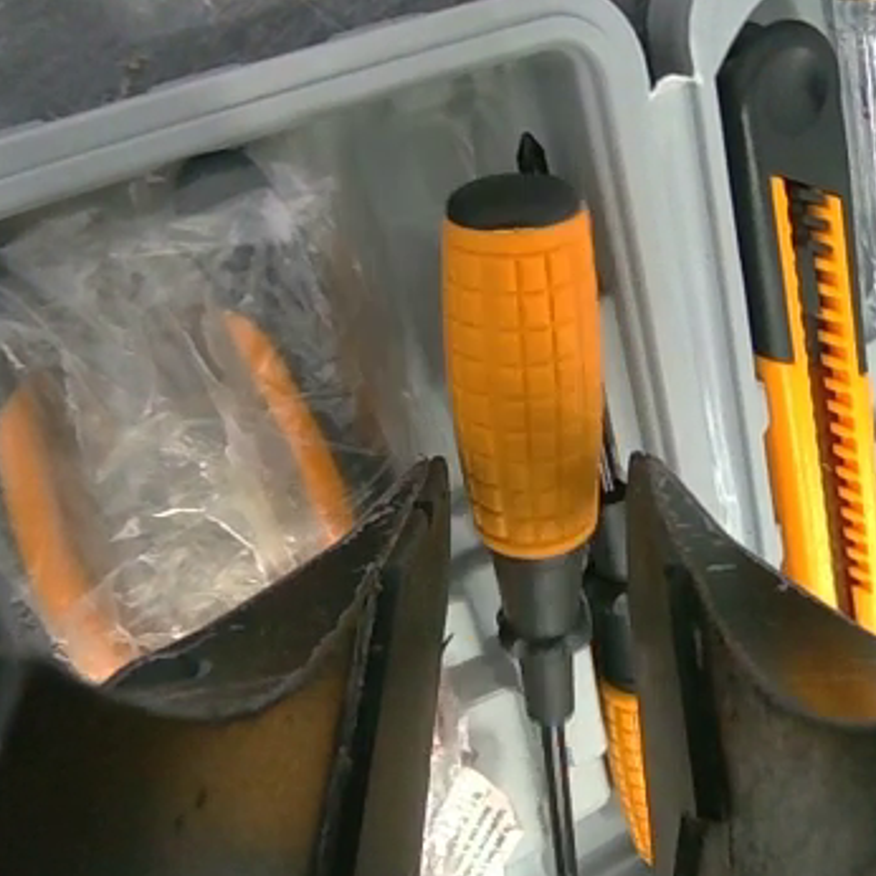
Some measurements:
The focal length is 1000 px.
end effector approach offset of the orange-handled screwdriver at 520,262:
0.4 in
